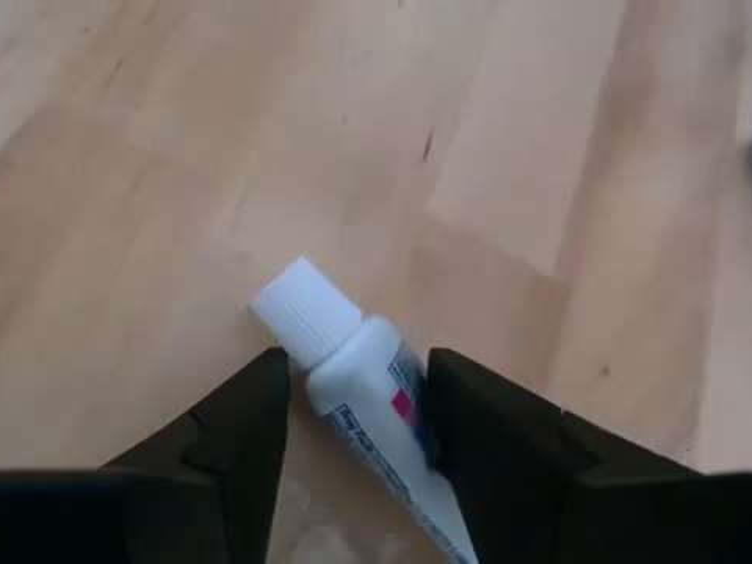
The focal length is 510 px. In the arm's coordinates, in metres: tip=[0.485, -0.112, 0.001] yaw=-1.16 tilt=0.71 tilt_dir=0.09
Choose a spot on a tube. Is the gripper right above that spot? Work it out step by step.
Tube: pixel (362, 394)
Going straight down, the gripper lands at: (361, 375)
Offset right in the picture ≈ -0.006 m
Offset up in the picture ≈ -0.006 m
Picture right, in the arm's axes = (cos(yaw), sin(yaw)) = (cos(-1.16), sin(-1.16)) = (0.399, -0.917)
Picture up, in the arm's axes = (-sin(yaw), cos(yaw)) = (0.917, 0.399)
Move = offset right * picture right + offset up * picture up = -0.006 * (0.399, -0.917) + (-0.006) * (0.917, 0.399) = (-0.008, 0.003) m
Goal = tip + move = (0.485, -0.112) + (-0.008, 0.003) = (0.477, -0.109) m
Length of the move = sqrt((-0.008)^2 + 0.003^2) = 0.009 m
Lined up (within 0.02 m)? 0.009 < 0.02, so yes
